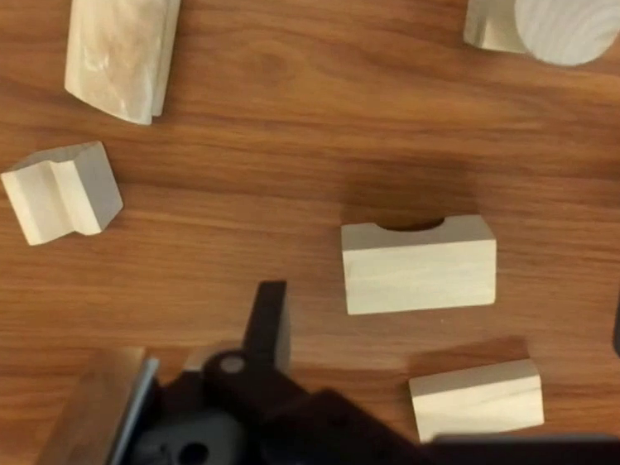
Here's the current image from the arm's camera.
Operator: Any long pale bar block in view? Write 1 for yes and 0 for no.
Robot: 1
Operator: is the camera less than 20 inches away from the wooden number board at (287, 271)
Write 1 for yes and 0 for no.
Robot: No wooden number board visible.
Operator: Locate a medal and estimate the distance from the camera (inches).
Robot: Medal not visible.
